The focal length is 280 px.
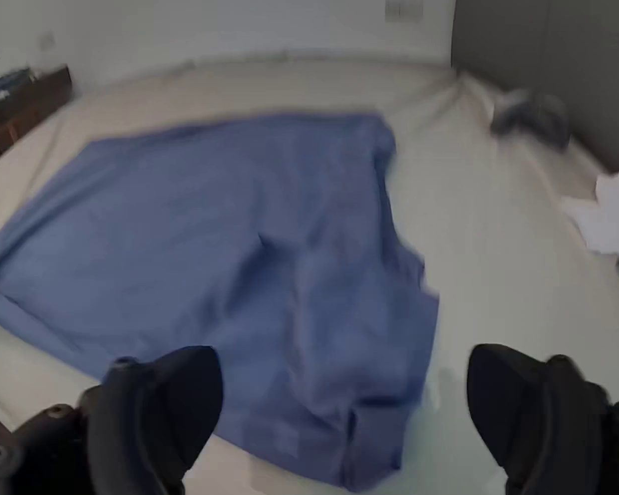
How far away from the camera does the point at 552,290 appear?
18.0 centimetres

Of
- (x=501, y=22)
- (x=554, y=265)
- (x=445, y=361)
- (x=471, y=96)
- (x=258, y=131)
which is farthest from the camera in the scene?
(x=501, y=22)

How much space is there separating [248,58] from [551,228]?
100.5 centimetres

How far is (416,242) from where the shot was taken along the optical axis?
9.12 inches

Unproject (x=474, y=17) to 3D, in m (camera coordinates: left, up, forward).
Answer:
(-0.577, 0.834, 0.672)

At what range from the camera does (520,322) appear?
16.9cm

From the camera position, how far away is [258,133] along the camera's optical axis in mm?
380

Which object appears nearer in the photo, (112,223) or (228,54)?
(112,223)

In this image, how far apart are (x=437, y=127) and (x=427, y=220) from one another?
0.715ft

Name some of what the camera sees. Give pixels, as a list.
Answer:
- shirt (228, 252)

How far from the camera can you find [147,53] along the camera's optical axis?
3.658ft

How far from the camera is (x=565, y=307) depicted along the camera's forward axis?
167 millimetres

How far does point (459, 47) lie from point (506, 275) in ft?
3.81

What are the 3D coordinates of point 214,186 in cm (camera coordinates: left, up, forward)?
(11.4, 7.0, 32.2)

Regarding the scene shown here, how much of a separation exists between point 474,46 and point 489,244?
3.218 feet

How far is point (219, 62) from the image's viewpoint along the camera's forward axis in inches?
32.66

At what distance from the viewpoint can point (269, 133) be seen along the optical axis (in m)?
0.38

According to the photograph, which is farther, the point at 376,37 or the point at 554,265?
the point at 376,37
